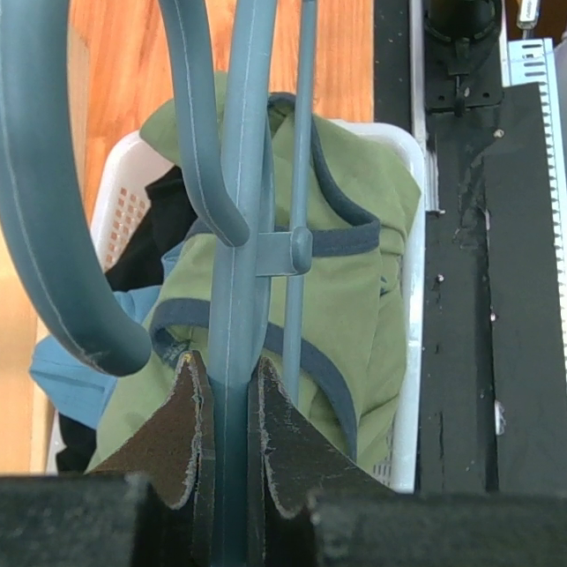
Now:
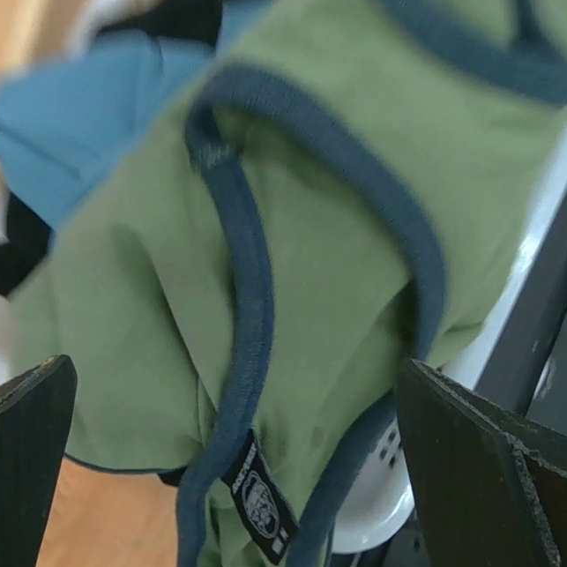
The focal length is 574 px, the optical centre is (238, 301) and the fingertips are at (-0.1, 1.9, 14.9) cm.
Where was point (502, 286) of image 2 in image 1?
[402, 362]
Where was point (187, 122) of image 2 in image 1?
[151, 338]
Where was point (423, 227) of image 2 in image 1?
[310, 351]
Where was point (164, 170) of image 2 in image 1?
[146, 370]
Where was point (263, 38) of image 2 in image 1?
[176, 281]
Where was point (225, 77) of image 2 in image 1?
[163, 308]
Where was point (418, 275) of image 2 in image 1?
[318, 381]
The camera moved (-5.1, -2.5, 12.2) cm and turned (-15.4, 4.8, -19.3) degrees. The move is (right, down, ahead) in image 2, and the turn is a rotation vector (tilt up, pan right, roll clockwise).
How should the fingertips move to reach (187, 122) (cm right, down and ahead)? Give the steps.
Match in image 1: (151, 338)
Lens distortion: small
Corrected for the turn = (151, 338) rotated by (15.4, -4.8, 19.3) degrees = (118, 143)
Parallax in x = 118 - 187 = -69 px
Pixels from centre = 118 - 238 = -120 px
Depth = (focal length × move right - pixels from centre × move ahead) / parallax = (574 × (-5.1) - (-120) × 12.2) / (-69) = (-2927.4 - (-1464)) / (-69) = -1463.4 / (-69) = 21.2 cm
Right of the camera = (x - centre x) × depth / focal length = (187 - 238) × 21.2 / 574 = -1.9 cm
Down from the camera = (y - centre y) × depth / focal length = (122 - 301) × 21.2 / 574 = -6.6 cm
Offset = (right, down, depth) - fingertips = (-1.9, -6.6, 21.2) - (-0.1, 1.9, 14.9) = (-1.8, -8.5, 6.3) cm
Between the fingers? no
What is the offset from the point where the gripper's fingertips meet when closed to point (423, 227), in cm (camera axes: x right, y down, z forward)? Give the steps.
Match in image 1: (310, 351)
Lens distortion: small
Corrected for the turn = (310, 351) rotated by (15.4, -4.8, 19.3) degrees = (268, 212)
Parallax in x = 268 - 423 = -155 px
Pixels from centre = 268 - 238 = 30 px
Depth = (focal length × move right - pixels from centre × move ahead) / parallax = (574 × (-5.1) - 30 × 12.2) / (-155) = (-2927.4 - 366) / (-155) = -3293.4 / (-155) = 21.2 cm
Right of the camera = (x - centre x) × depth / focal length = (423 - 238) × 21.2 / 574 = 6.8 cm
Down from the camera = (y - centre y) × depth / focal length = (227 - 301) × 21.2 / 574 = -2.7 cm
Offset = (right, down, depth) - fingertips = (6.8, -2.7, 21.2) - (-0.1, 1.9, 14.9) = (6.9, -4.6, 6.3) cm
Between the fingers? no
